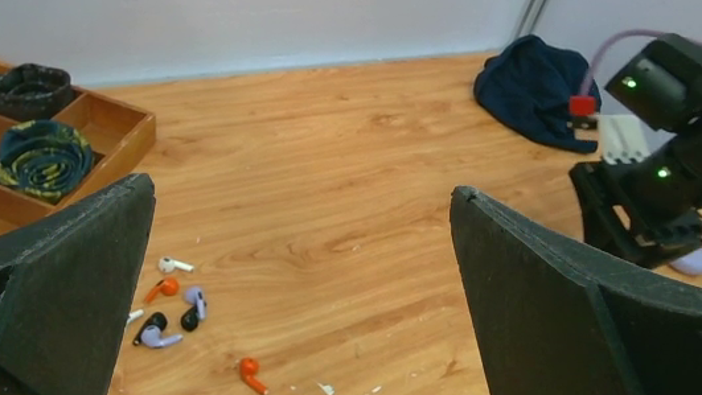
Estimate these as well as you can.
lateral correction for the orange earbud located at column 249, row 366:
left 4.2 centimeters
tool tip to the orange earbud located at column 249, row 366 along axis:
3.6 centimeters
